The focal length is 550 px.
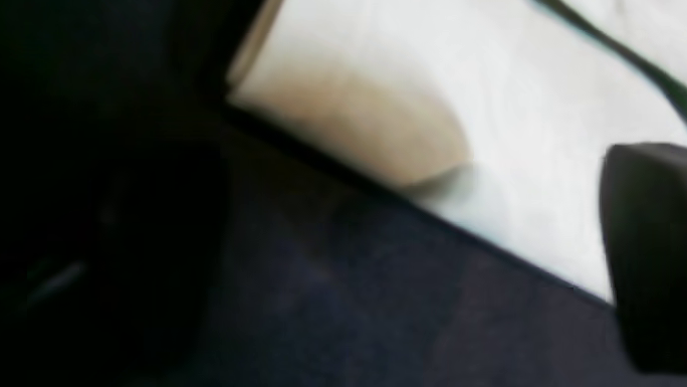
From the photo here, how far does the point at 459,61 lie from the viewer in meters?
0.140

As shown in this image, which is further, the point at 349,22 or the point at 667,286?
the point at 349,22

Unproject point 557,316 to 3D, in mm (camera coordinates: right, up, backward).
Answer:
(60, -35, -146)

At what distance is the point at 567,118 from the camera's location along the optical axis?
152mm

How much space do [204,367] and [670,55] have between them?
17.0cm

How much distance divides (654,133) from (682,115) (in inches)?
0.70

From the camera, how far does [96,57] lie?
0.115 meters

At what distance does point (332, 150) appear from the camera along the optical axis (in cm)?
12.9

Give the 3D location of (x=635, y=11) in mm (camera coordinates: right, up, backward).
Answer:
(94, 59, -165)

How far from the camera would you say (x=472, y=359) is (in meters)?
0.138

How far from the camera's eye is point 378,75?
0.132 meters

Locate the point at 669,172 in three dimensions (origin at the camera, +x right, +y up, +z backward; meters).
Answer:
(0.042, 0.003, -0.065)

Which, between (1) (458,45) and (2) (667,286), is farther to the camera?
(1) (458,45)

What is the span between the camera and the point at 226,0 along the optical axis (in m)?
0.122

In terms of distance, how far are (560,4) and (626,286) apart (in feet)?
0.361

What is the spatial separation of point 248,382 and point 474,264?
0.201 feet

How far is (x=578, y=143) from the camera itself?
0.153 meters

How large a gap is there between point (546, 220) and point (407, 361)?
55mm

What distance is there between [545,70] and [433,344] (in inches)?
3.26

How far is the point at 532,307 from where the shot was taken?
14.4 cm

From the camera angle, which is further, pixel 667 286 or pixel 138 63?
pixel 138 63
